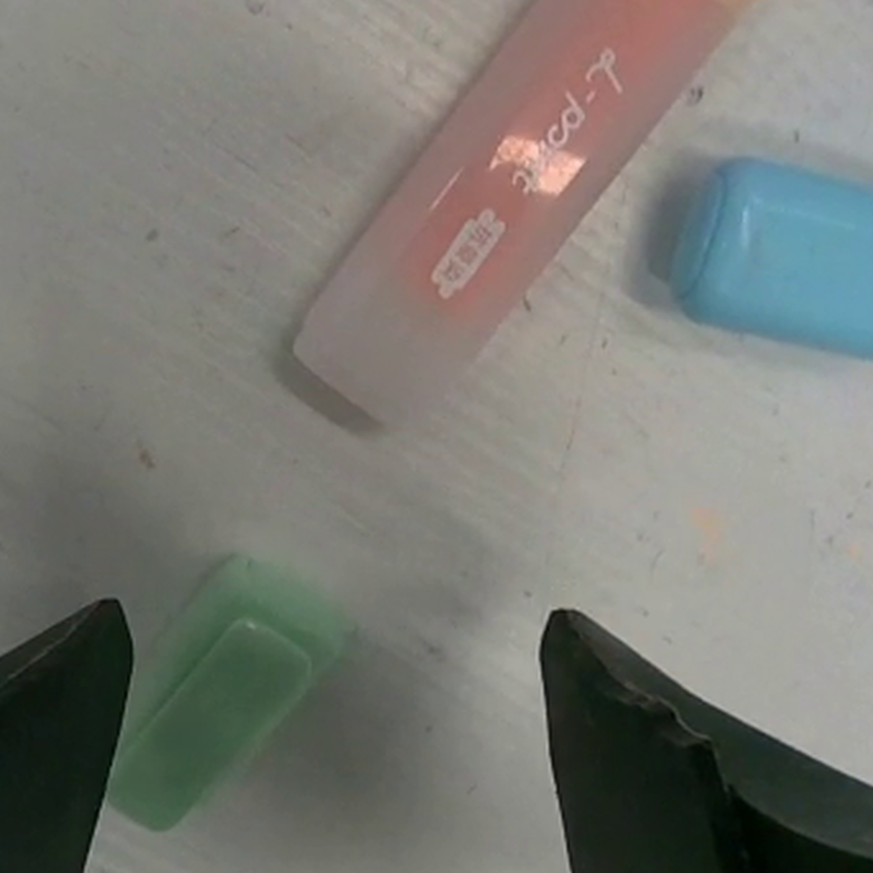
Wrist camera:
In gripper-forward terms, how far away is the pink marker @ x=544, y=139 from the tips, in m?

0.043

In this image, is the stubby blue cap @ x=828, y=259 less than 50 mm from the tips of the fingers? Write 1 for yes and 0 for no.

0

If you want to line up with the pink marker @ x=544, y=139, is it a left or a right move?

right

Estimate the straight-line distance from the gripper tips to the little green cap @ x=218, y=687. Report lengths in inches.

0.8

